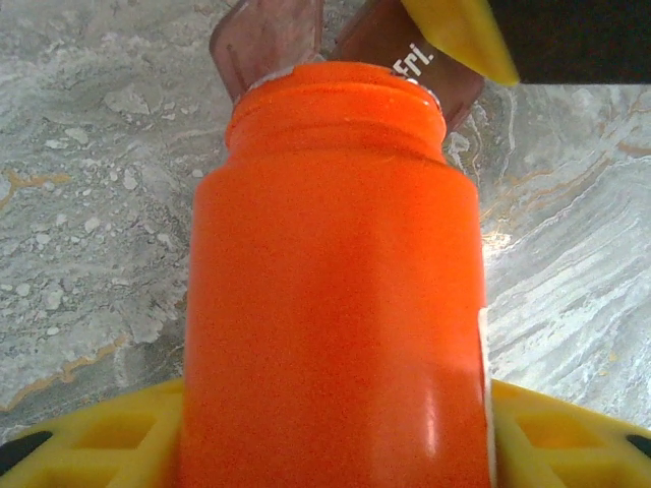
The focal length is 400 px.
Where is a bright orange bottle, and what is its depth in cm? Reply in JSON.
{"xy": [336, 286], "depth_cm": 5.7}
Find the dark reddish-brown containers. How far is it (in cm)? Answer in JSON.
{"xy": [402, 52], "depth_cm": 10.4}
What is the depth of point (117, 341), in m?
0.11
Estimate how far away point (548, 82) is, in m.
0.08
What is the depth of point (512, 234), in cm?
14.6
